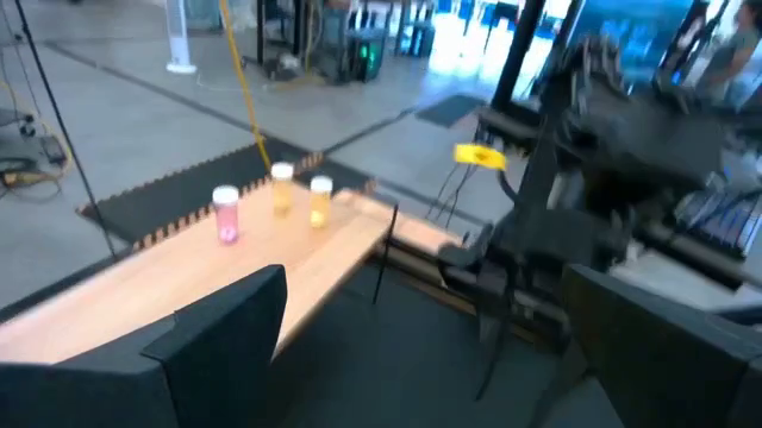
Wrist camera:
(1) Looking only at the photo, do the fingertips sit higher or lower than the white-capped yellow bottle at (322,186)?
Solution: Lower
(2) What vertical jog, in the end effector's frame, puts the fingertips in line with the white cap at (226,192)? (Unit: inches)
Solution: 2.5 inches down
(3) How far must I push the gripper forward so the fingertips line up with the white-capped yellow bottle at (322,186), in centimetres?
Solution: Approximately 37.0 centimetres
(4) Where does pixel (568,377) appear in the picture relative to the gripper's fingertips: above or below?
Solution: Below
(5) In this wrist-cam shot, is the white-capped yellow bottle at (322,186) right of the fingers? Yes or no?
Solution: No
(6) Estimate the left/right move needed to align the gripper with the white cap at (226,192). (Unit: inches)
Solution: 7.3 inches left
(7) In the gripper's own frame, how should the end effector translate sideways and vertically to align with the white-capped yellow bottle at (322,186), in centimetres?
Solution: 8.9 centimetres left / 7.2 centimetres down
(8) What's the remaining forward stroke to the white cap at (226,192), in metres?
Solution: Approximately 0.315 metres
